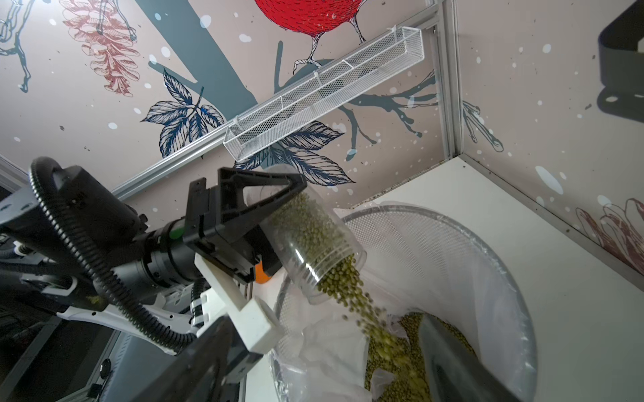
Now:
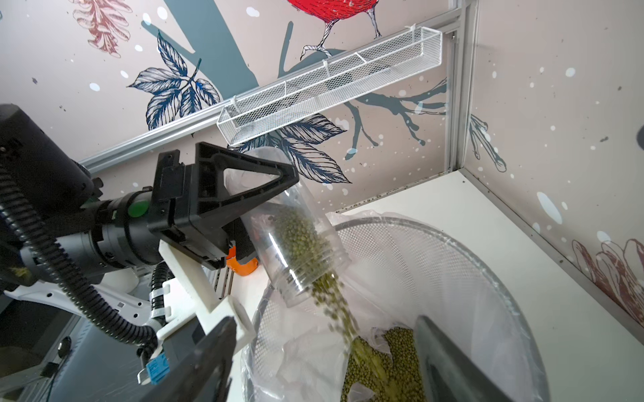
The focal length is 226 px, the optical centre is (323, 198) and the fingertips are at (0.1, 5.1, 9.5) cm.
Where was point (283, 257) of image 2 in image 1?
[299, 253]
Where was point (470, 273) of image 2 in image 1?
[464, 245]
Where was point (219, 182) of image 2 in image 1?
[239, 198]
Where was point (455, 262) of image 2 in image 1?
[451, 237]
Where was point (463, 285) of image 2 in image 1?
[460, 258]
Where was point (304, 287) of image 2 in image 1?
[320, 278]
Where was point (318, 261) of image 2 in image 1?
[330, 252]
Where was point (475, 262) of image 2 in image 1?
[466, 233]
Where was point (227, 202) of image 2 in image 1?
[245, 211]
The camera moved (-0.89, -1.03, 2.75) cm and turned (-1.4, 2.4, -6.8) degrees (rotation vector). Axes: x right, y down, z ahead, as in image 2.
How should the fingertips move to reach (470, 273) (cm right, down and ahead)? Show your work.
Match in image 1: (464, 245)
Lens distortion: small
Without the rotation = (464, 245) rotated by (1.4, -2.4, 6.8) degrees = (444, 254)
Shift in x = 444 - 470 = -26 px
Pixels from centre = 444 - 323 = 121 px
Depth = (focal length * move right - pixels from centre * move ahead) / shift = (226 * (-0.89) - 121 * 2.75) / (-26) = (-201.14 - 332.75) / (-26) = -533.89 / (-26) = 20.5 cm
Right of the camera: about 13.4 cm
Down from the camera: about 6.3 cm
Offset = (right, down, depth) - fingertips = (13.4, 6.3, 20.5) - (0.1, 5.1, 9.5) = (13.3, 1.2, 11.0) cm
If I closed now, would that point be between the fingertips? no
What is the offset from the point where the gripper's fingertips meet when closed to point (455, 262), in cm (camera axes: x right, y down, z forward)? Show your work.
Match in image 1: (451, 237)
Lens distortion: small
Without the rotation = (451, 237) rotated by (1.4, -2.4, 6.8) degrees = (433, 244)
Shift in x = 433 - 455 = -22 px
Pixels from centre = 433 - 323 = 110 px
Depth = (focal length * move right - pixels from centre * move ahead) / shift = (226 * (-0.89) - 110 * 2.75) / (-22) = (-201.14 - 302.5) / (-22) = -503.64 / (-22) = 22.9 cm
Right of the camera: about 13.5 cm
Down from the camera: about 6.0 cm
Offset = (right, down, depth) - fingertips = (13.5, 6.0, 22.9) - (0.1, 5.1, 9.5) = (13.4, 0.9, 13.4) cm
If I closed now, would that point be between the fingertips? no
